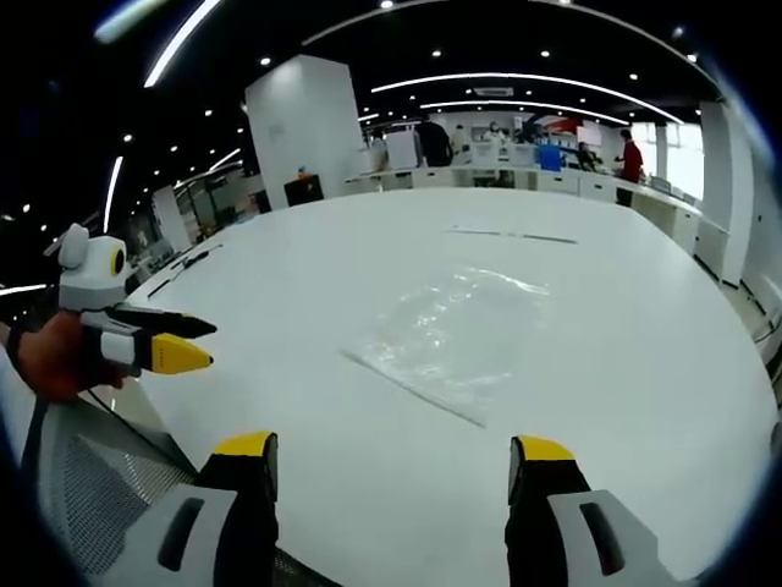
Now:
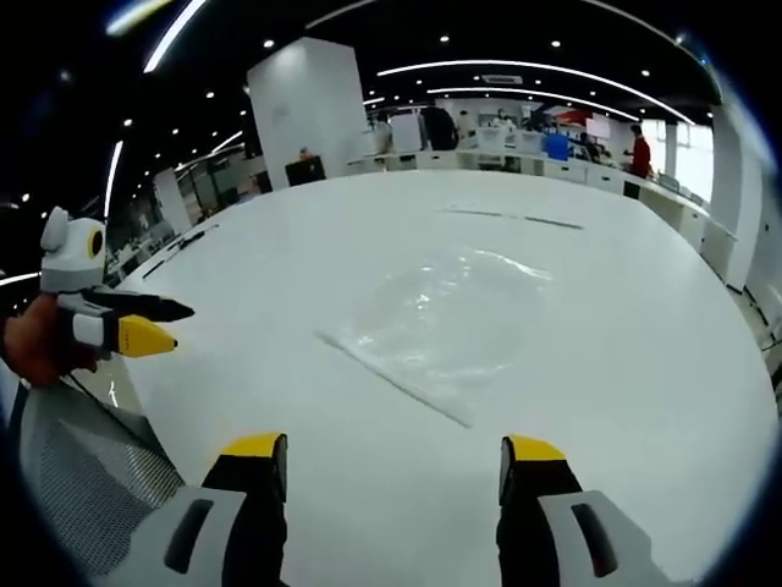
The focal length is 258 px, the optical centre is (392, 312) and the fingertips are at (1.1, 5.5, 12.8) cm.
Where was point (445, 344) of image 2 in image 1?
[456, 356]
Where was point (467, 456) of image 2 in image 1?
[481, 455]
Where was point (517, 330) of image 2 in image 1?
[519, 342]
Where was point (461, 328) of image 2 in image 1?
[469, 341]
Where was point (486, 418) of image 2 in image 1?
[497, 421]
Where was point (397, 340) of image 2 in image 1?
[416, 355]
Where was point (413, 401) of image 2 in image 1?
[433, 408]
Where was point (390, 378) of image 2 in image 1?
[412, 389]
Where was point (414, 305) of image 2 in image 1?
[424, 321]
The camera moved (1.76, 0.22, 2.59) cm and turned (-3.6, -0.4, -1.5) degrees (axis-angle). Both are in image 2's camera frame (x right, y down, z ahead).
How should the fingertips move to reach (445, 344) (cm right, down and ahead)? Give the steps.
In image 1: (456, 356)
Lens distortion: too large to triangulate
Depth by eye ~ 21.6 cm
Right of the camera = (x - centre x) * depth / focal length = (445 - 392) * 21.6 / 258 = 4.4 cm
Down from the camera = (y - centre y) * depth / focal length = (344 - 312) * 21.6 / 258 = 2.7 cm
Offset = (right, down, depth) - fingertips = (4.4, 2.7, 21.6) - (1.1, 5.5, 12.8) = (3.3, -2.8, 8.8) cm
Is that point where the fingertips would close? no
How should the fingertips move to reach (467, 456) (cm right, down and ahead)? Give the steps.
In image 1: (481, 455)
Lens distortion: too large to triangulate
Depth by eye ~ 13.7 cm
Right of the camera ~ 4.6 cm
Down from the camera ~ 8.9 cm
Offset = (right, down, depth) - fingertips = (4.6, 8.9, 13.7) - (1.1, 5.5, 12.8) = (3.5, 3.4, 0.9) cm
Is that point where the fingertips would close? no
